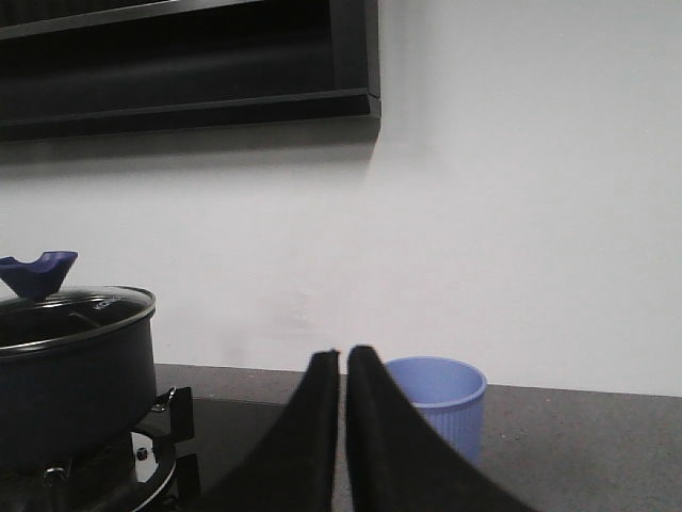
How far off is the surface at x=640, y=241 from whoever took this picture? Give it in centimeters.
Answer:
52.8 centimeters
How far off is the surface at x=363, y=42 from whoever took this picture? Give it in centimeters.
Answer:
50.8 centimeters
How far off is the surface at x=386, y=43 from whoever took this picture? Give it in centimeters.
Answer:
56.4 centimeters
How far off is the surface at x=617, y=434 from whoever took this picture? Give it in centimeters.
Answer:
47.9 centimeters
